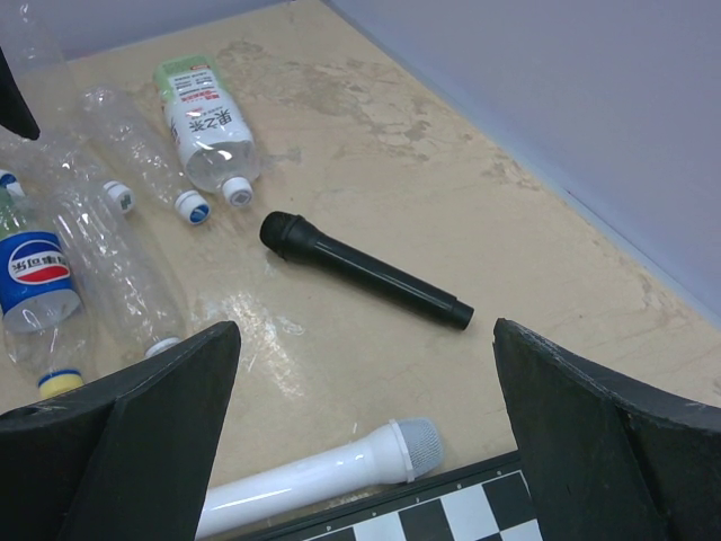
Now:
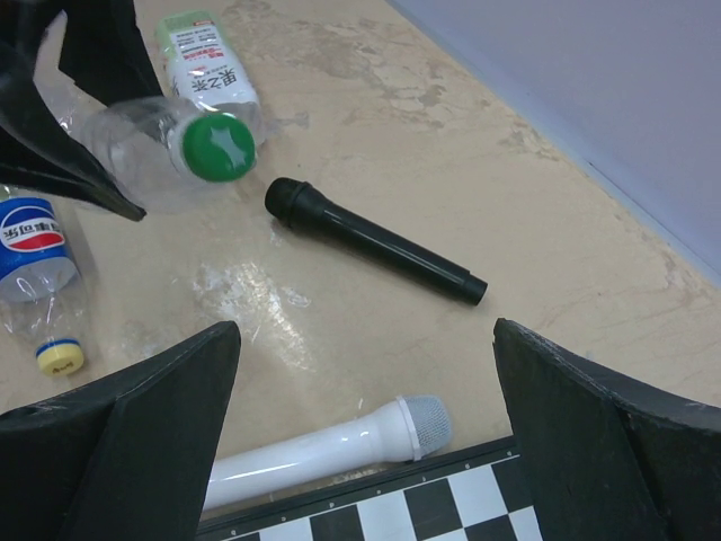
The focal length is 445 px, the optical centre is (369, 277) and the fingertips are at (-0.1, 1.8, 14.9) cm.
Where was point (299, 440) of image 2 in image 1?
[295, 464]
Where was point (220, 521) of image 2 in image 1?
out of view
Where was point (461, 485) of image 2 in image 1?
[453, 505]
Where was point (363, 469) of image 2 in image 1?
[358, 492]
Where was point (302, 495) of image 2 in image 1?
[299, 519]
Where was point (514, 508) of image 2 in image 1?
[505, 527]
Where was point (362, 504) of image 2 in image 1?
[358, 526]
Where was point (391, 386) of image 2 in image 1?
[384, 410]
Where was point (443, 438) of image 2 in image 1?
[435, 460]
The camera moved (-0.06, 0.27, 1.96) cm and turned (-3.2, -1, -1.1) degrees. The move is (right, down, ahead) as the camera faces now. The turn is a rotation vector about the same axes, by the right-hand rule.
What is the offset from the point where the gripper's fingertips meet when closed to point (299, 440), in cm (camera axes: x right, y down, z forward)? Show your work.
In image 1: (295, 464)
Lens distortion: small
With the camera's turn undone = (295, 464) rotated by (3.2, 1, 1.1) degrees = (301, 434)
Shift in y = 434 − 440 = -6 px, too small to triangulate
Depth ≈ 33.6 cm
Right of the camera = (x − centre x) × depth / focal length = (299 − 369) × 33.6 / 445 = -5.3 cm
Down from the camera = (y − centre y) × depth / focal length = (440 − 277) × 33.6 / 445 = 12.3 cm
From the fingertips = (right, down, depth) − fingertips = (-5.3, 12.3, 33.6) − (-0.1, 1.8, 14.9) = (-5.2, 10.5, 18.7) cm
Between the fingers? no
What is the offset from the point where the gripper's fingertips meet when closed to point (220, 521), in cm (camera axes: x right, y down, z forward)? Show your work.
In image 1: out of view, so can't triangulate
Depth ≈ 31.3 cm
Right of the camera ≈ -10.6 cm
Down from the camera ≈ 17.4 cm
From the fingertips = (right, down, depth) − fingertips = (-10.6, 17.4, 31.3) − (-0.1, 1.8, 14.9) = (-10.5, 15.6, 16.4) cm
Between the fingers? no
